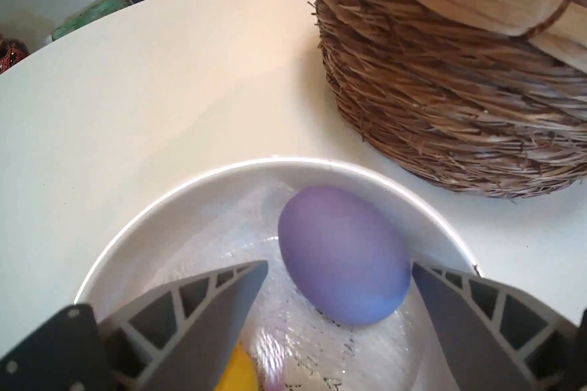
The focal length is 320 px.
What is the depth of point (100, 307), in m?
0.09
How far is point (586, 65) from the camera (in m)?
0.09
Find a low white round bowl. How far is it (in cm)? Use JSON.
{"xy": [173, 199], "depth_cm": 10.8}
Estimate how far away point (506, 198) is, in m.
0.19
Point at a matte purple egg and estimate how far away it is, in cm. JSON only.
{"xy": [344, 258], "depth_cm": 10.8}
